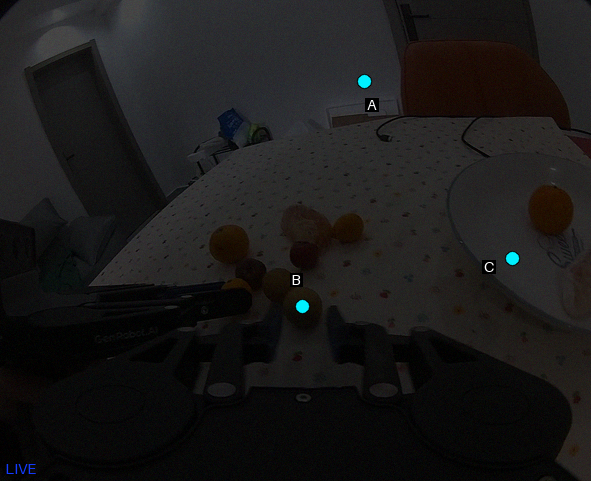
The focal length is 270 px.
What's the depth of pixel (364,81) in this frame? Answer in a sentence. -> Relative to the camera, pixel (364,81) sits at a depth of 1.44 m.
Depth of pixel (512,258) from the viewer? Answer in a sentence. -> Looking through the camera, pixel (512,258) is about 0.16 m away.
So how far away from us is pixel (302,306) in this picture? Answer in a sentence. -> From where the picture was taken, pixel (302,306) is about 0.17 m away.
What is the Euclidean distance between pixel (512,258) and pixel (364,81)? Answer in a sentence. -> Measured point to point, pixel (512,258) and pixel (364,81) are 1.64 m apart.
